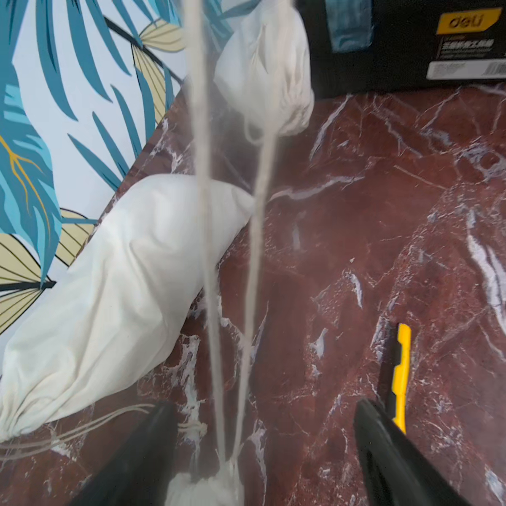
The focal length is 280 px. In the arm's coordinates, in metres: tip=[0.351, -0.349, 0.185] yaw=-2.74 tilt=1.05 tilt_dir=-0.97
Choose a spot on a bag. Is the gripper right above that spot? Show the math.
Bag: at (100, 331)
Where the gripper would land: (333, 427)
Gap right in the image: about -0.162 m
Gap up in the image: about 0.061 m
Image right, in the arm's axes = (cos(yaw), sin(yaw)) = (cos(-2.74), sin(-2.74)) = (-0.920, -0.391)
Image up, in the arm's axes = (-sin(yaw), cos(yaw)) = (0.391, -0.920)
Move = gap right * image right + gap up * image up = -0.162 * (-0.920, -0.391) + 0.061 * (0.391, -0.920) = (0.173, 0.007) m
New position = tip + move = (0.351, -0.349) + (0.173, 0.007) = (0.524, -0.342) m
Distance to move = sqrt(0.173^2 + 0.007^2) = 0.173 m
Lined up (within 0.02 m)? 0.173 >= 0.02, so no
